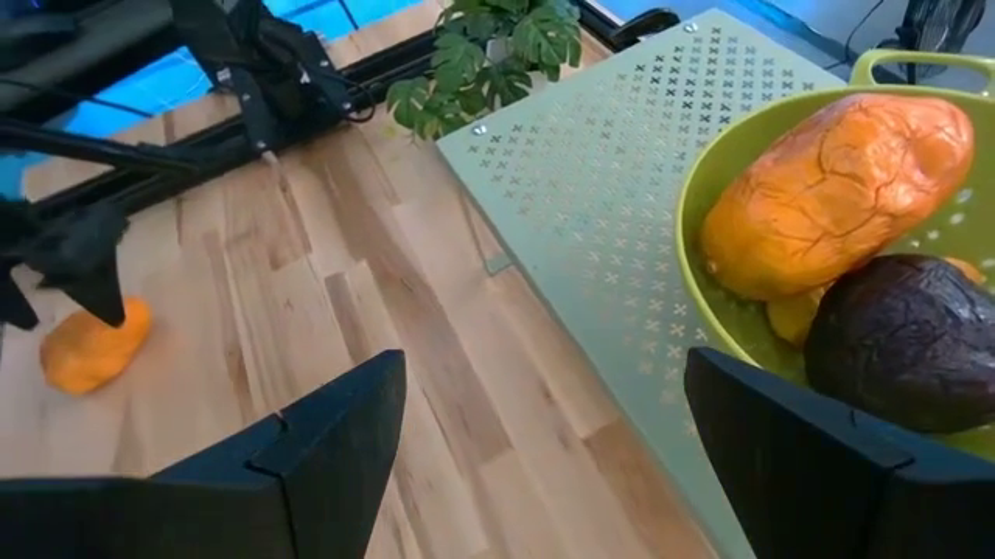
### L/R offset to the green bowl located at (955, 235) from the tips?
From here, 17.4 cm right.

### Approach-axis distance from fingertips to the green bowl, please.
That'd be 10.4 cm.

